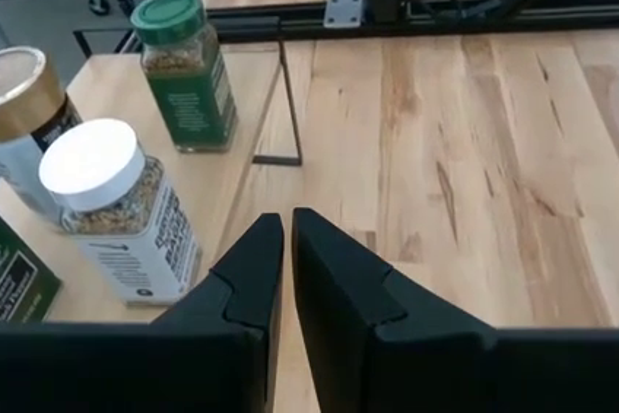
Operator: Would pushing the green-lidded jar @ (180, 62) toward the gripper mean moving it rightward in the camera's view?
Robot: yes
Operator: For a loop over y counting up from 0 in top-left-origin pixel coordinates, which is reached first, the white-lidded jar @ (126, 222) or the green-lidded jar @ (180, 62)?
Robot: the green-lidded jar
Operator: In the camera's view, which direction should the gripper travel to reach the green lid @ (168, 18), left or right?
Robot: left
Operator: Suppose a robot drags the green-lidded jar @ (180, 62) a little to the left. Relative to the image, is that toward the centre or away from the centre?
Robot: away from the centre
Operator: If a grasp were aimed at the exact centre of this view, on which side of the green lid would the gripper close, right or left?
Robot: right
